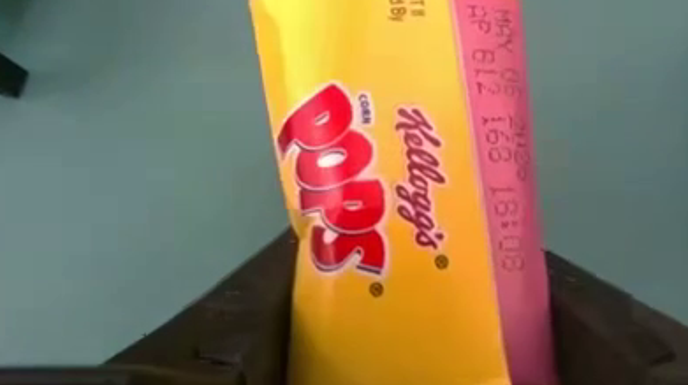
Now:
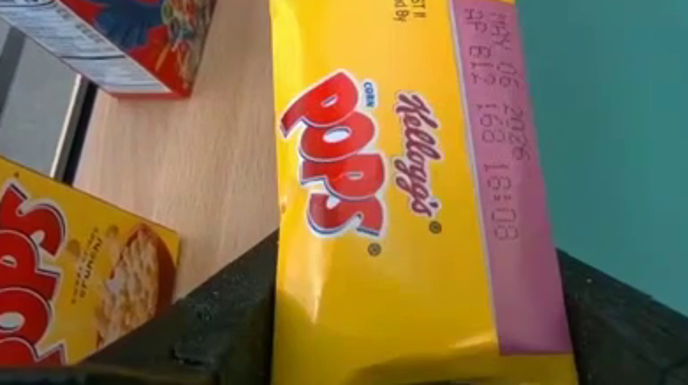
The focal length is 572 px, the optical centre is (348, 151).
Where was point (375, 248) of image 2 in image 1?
moved
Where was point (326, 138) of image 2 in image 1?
moved
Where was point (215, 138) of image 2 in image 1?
out of view
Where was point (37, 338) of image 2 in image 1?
out of view
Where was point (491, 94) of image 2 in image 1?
moved
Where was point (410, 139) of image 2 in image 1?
moved
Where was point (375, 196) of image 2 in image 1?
moved
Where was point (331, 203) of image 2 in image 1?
moved
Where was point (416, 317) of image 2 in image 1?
moved
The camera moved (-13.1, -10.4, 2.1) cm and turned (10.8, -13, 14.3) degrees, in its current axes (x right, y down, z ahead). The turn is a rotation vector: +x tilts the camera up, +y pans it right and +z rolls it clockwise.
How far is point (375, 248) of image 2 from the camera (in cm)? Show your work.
Match in image 1: it moved, so can't triangulate
Estimated depth ~ 7.9 cm
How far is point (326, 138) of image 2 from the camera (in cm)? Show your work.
Match in image 1: it moved, so can't triangulate
Estimated depth ~ 8.7 cm
